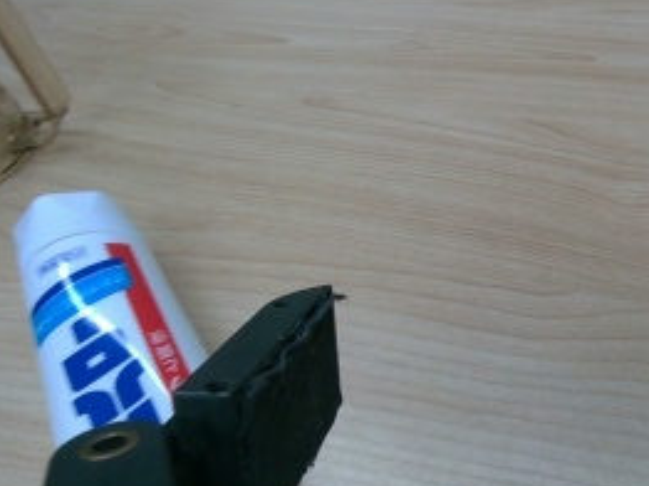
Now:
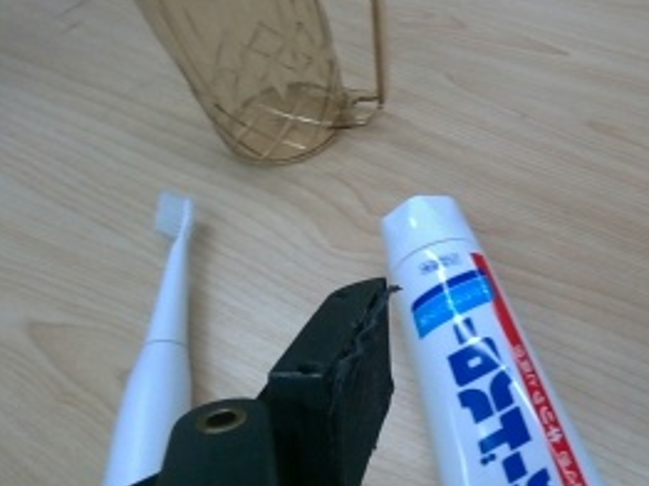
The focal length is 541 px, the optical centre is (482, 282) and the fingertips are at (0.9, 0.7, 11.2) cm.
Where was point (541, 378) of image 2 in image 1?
[188, 361]
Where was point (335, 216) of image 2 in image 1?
[6, 248]
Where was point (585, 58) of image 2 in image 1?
[306, 41]
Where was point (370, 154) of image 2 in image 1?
[58, 176]
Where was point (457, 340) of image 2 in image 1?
[75, 340]
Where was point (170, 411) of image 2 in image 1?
out of view
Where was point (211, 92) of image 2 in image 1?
out of view
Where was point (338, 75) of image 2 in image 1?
[4, 99]
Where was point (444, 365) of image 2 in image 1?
[58, 372]
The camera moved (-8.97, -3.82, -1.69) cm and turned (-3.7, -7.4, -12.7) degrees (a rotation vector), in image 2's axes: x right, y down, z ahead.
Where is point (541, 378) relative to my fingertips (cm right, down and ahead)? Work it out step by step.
In image 1: (188, 361)
Lens distortion: small
Corrected for the turn = (188, 361) rotated by (3.7, 7.4, 12.7) degrees = (268, 267)
Shift in x = 268 - 541 = -273 px
Pixels from centre = 268 - 482 = -214 px
Depth = (focal length * move right - pixels from centre * move ahead) / shift = (541 * (-8.97) - (-214) * (-1.69)) / (-273) = (-4852.77 - 361.66) / (-273) = -5214.43 / (-273) = 19.1 cm
Right of the camera = (x - centre x) * depth / focal length = (541 - 482) * 19.1 / 541 = 2.1 cm
Down from the camera = (y - centre y) * depth / focal length = (378 - 282) * 19.1 / 541 = 3.4 cm
Offset = (right, down, depth) - fingertips = (2.1, 3.4, 19.1) - (0.9, 0.7, 11.2) = (1.2, 2.7, 7.9) cm
Between the fingers? no
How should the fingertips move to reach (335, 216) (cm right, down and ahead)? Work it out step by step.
In image 1: (6, 248)
Lens distortion: small
Corrected for the turn = (6, 248) rotated by (3.7, 7.4, 12.7) degrees = (133, 130)
Shift in x = 133 - 335 = -202 px
Pixels from centre = 133 - 482 = -349 px
Depth = (focal length * move right - pixels from centre * move ahead) / shift = (541 * (-8.97) - (-349) * (-1.69)) / (-202) = (-4852.77 - 589.81) / (-202) = -5442.58 / (-202) = 26.9 cm
Right of the camera = (x - centre x) * depth / focal length = (335 - 482) * 26.9 / 541 = -7.3 cm
Down from the camera = (y - centre y) * depth / focal length = (216 - 282) * 26.9 / 541 = -3.3 cm
Offset = (right, down, depth) - fingertips = (-7.3, -3.3, 26.9) - (0.9, 0.7, 11.2) = (-8.2, -4.0, 15.7) cm
Between the fingers? no
